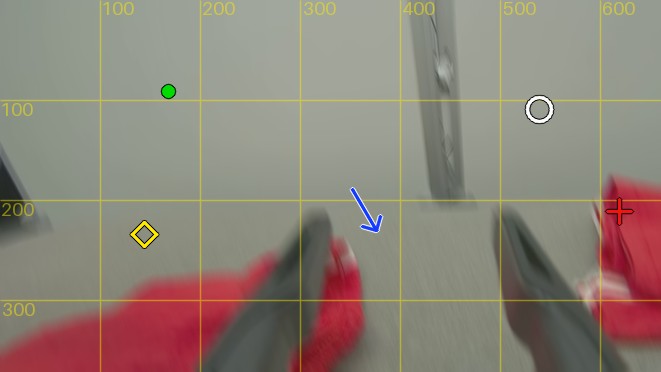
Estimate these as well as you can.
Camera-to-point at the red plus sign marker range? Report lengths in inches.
11.6 inches
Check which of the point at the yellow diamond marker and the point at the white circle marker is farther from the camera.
The point at the white circle marker
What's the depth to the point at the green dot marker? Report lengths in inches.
33.5 inches
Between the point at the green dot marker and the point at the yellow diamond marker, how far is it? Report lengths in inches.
15.7 inches
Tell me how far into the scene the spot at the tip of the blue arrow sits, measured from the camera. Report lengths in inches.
16.8 inches
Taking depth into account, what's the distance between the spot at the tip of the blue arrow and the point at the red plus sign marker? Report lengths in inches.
9.1 inches
